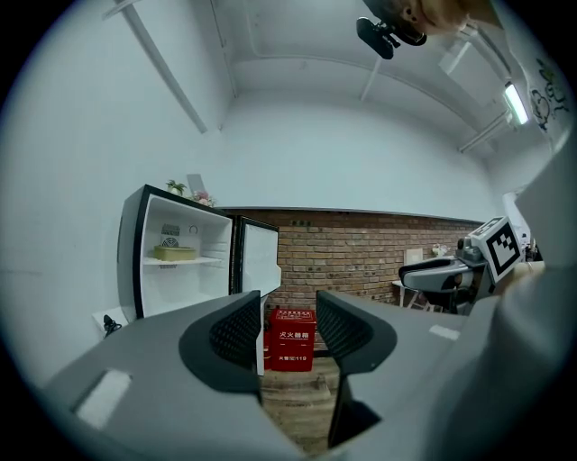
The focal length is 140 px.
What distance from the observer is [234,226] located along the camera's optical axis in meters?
0.62

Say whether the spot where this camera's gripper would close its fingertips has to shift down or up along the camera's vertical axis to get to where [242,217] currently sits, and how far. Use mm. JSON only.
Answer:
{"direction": "up", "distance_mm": 102}

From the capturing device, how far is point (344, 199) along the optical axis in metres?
1.09

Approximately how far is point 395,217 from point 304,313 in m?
1.30

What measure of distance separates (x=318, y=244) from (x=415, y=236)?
1.13 meters

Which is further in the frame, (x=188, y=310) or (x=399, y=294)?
(x=399, y=294)

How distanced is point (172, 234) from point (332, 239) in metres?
1.15

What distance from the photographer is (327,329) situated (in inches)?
3.63

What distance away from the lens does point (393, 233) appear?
47.22 inches

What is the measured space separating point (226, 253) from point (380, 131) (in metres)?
1.90

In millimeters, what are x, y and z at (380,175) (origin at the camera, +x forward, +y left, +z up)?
(1118, -866, 507)

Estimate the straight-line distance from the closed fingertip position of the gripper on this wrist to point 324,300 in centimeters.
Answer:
2.2

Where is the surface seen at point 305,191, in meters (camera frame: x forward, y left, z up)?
(1.106, -0.121, 0.305)

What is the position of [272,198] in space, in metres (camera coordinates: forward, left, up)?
(1.101, 0.148, 0.242)

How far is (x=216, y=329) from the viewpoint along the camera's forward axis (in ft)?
0.20

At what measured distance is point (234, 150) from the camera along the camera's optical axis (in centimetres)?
115.4

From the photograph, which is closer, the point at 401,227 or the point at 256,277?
the point at 256,277

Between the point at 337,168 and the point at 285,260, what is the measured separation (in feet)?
3.10

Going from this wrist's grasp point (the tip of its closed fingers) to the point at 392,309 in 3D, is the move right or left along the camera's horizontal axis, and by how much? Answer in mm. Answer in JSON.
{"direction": "right", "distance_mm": 56}

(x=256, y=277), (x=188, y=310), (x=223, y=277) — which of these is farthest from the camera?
(x=256, y=277)

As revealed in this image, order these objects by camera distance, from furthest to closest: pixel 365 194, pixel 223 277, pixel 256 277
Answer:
pixel 365 194, pixel 256 277, pixel 223 277

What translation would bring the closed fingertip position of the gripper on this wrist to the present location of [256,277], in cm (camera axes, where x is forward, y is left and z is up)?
(58.0, 19.0, -21.5)

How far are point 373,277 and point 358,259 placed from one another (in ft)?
0.81

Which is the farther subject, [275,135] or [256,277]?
[275,135]

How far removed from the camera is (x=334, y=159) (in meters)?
1.14

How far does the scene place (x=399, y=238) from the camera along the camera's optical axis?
1191mm

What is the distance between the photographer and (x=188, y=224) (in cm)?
57.8
